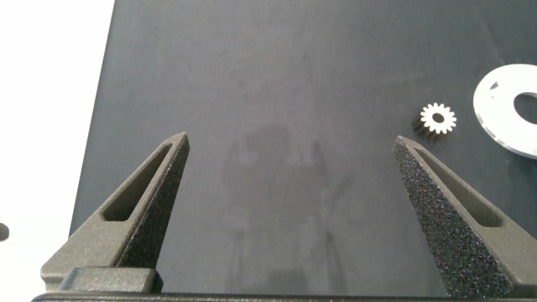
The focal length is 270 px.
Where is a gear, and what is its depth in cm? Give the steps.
Location: (435, 121)
Opposite edges: (435, 103), (435, 136)
Size in the image = 136 − 103 = 33 px
Real size ≈ 4.3 cm
Depth = focal length × real size ÷ size in the image = 270 × 4.3 ÷ 33 = 35.2 cm
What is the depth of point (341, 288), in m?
0.298
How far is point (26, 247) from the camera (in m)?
0.328
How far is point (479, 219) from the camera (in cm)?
8.6
